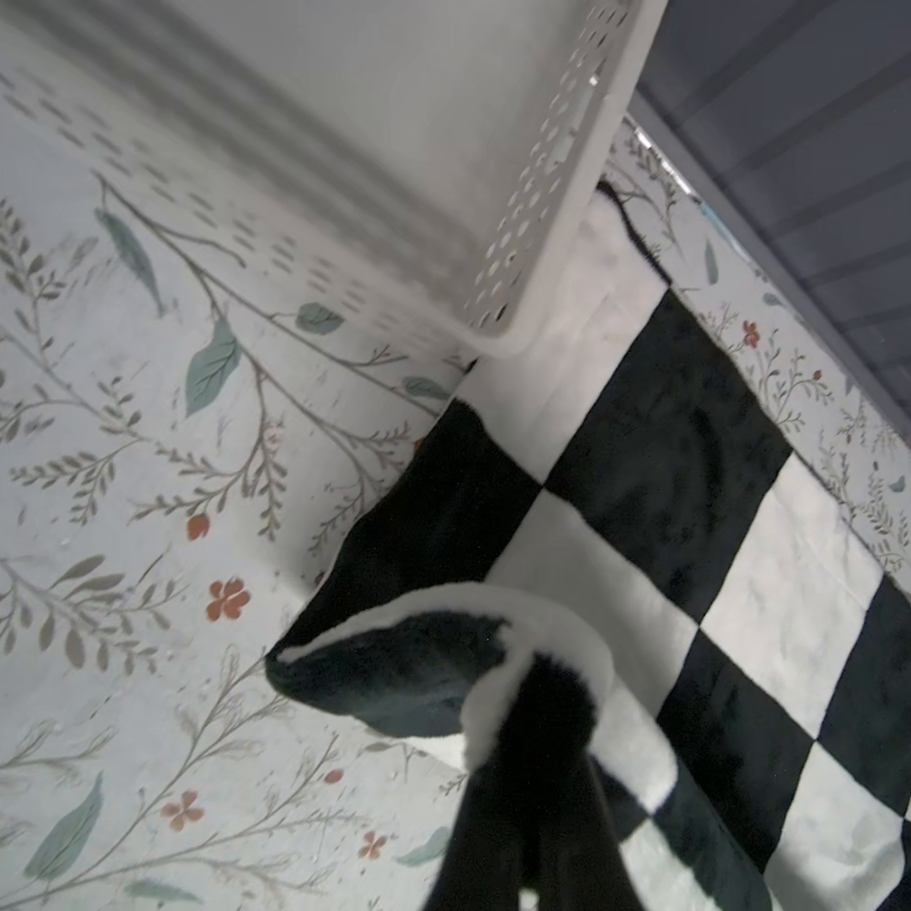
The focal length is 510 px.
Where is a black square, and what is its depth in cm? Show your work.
Position in the image: (668, 466)
Opposite edges: (620, 553), (737, 370)
Size in the image = √((737 - 620)² + (553 - 370)²) = 217 px
Physical size ≈ 14.3 cm
Depth = focal length · physical size / size in the image = 510 · 14.3 / 217 = 33.6 cm
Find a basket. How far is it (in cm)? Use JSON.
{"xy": [414, 124], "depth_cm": 25.4}
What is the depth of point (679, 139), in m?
0.367
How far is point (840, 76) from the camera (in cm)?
29.1
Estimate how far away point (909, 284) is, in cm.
38.0
